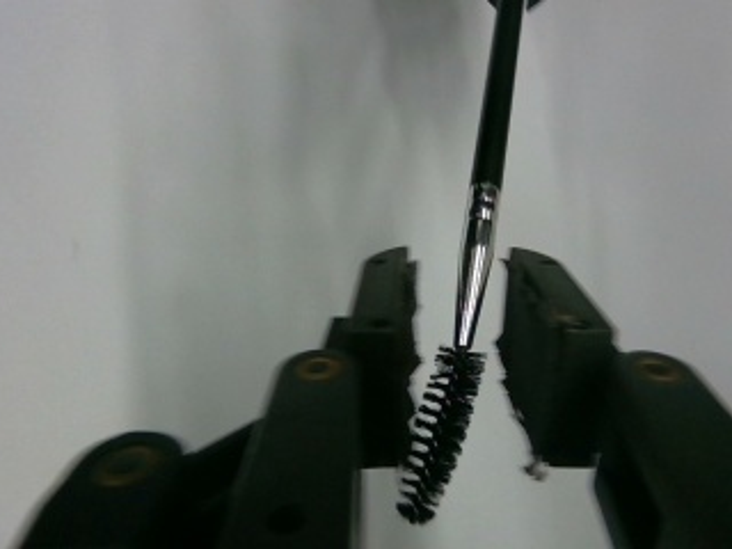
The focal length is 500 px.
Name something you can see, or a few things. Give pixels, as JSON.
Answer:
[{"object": "spoolie brush", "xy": [476, 275]}]

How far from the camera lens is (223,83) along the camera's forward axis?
0.687ft

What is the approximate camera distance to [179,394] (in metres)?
0.199

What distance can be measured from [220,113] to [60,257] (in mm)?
88

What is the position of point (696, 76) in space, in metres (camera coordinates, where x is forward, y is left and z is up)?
(0.182, -0.130, 0.078)

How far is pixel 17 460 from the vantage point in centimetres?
20.6

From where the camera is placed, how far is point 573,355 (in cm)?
7.5

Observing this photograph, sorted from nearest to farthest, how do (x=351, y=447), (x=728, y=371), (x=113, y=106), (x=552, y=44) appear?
(x=351, y=447)
(x=728, y=371)
(x=552, y=44)
(x=113, y=106)

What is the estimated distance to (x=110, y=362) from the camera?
0.670 ft

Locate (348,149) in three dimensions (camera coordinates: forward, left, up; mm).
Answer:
(199, 6, 50)

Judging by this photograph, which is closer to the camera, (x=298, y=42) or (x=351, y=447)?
(x=351, y=447)

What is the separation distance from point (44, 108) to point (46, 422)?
0.424 ft

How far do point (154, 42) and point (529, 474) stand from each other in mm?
231

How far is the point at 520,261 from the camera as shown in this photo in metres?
0.102

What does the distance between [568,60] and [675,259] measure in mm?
89

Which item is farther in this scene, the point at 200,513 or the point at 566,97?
the point at 566,97

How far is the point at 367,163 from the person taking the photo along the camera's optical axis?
0.198 m

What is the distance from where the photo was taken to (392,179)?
0.642ft
